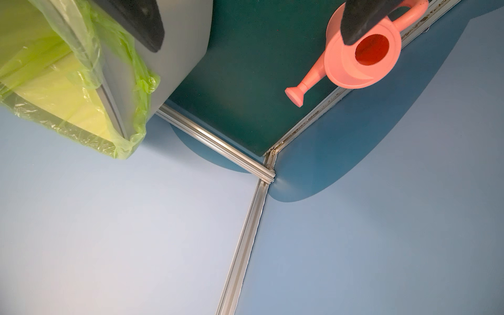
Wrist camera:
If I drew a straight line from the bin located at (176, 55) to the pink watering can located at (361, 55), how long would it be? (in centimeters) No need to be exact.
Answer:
Approx. 29 cm
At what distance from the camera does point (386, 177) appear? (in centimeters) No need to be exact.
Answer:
Approx. 25 cm
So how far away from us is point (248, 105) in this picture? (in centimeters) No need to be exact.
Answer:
Approx. 51 cm
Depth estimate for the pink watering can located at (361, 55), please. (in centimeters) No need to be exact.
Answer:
Approx. 26 cm
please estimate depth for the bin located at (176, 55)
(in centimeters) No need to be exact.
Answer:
Approx. 29 cm
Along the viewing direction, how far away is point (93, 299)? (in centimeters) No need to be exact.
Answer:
Approx. 32 cm
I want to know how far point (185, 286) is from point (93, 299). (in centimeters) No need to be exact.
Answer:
Approx. 16 cm
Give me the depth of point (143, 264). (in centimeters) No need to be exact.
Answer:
Approx. 37 cm
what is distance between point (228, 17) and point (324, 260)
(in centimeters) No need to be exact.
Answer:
Approx. 46 cm
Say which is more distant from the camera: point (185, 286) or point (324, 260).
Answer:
Point (185, 286)
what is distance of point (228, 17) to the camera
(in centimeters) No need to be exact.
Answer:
Approx. 37 cm
